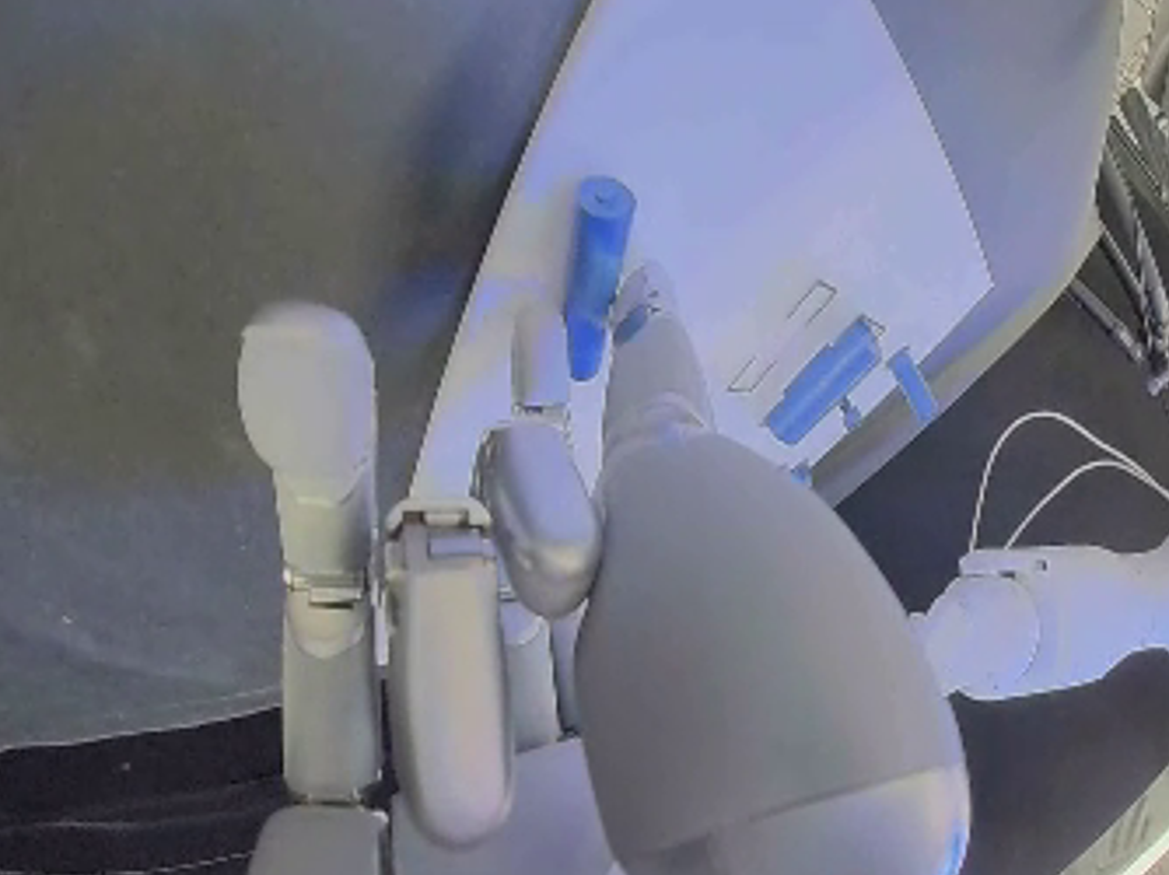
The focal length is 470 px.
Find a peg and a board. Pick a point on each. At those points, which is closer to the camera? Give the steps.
Peg: pixel (596, 278), depth ≈ 11.3 cm
Board: pixel (761, 36), depth ≈ 9.3 cm
Compare the depths: 9.3 < 11.3
Closer to the camera: board
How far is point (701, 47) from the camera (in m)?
0.090
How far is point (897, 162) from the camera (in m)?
0.147
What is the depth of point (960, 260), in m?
0.240
